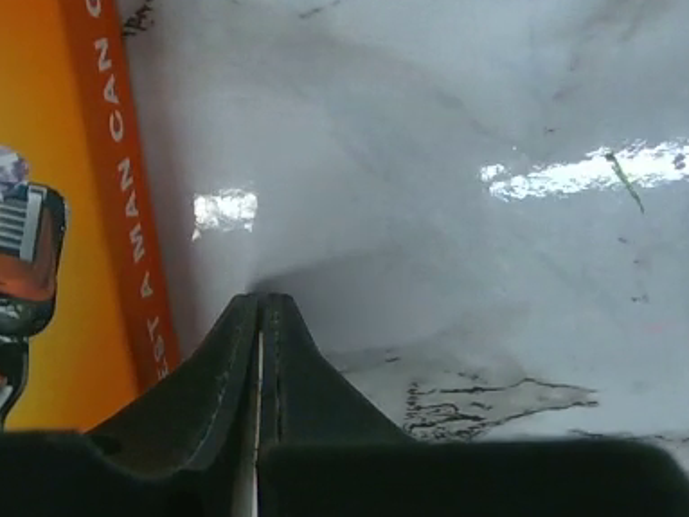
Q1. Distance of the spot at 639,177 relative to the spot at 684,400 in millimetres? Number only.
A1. 52

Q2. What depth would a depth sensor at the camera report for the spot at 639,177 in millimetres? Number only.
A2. 136

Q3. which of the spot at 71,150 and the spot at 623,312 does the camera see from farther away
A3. spot at 623,312

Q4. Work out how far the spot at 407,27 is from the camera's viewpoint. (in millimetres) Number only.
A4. 128

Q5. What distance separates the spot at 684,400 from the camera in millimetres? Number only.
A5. 155

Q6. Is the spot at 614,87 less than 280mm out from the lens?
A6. Yes

